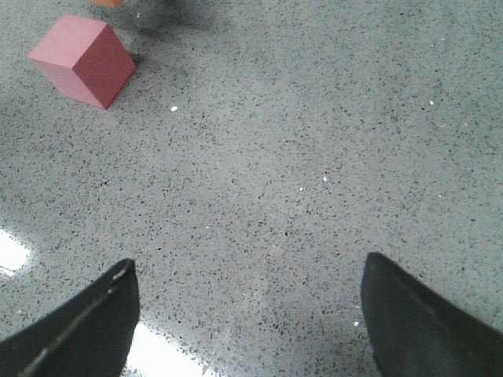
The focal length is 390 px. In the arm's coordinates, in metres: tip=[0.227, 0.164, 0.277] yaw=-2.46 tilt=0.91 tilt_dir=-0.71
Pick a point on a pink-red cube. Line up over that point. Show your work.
Pink-red cube: pixel (82, 56)
Going straight down, the gripper lands at: (315, 353)
Error right in the image ~ -0.178 m
Error up in the image ~ 0.244 m
Image right, in the arm's axes = (cos(yaw), sin(yaw)) = (cos(-2.46), sin(-2.46)) = (-0.777, -0.630)
Image up, in the arm's axes = (-sin(yaw), cos(yaw)) = (0.630, -0.777)
Move = error right * image right + error up * image up = -0.178 * (-0.777, -0.630) + 0.244 * (0.630, -0.777) = (0.292, -0.077) m
Goal = tip + move = (0.227, 0.164) + (0.292, -0.077) = (0.519, 0.087) m
Length of the move = sqrt(0.292**2 + (-0.077)**2) = 0.302 m
Lined up before moving (within 0.02 m)? 0.302 >= 0.02, so no
